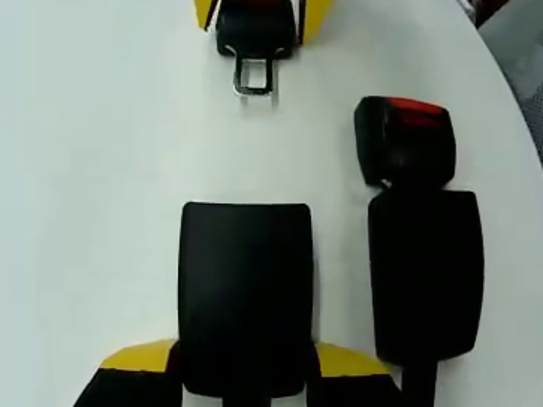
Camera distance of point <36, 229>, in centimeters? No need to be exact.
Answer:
14 centimeters
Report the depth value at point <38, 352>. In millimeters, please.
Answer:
116 millimeters
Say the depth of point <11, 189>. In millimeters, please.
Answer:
144 millimeters
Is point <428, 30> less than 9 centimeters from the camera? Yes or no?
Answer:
No
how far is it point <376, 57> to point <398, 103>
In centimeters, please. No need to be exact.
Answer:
8 centimeters
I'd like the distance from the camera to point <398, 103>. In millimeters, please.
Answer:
149 millimeters
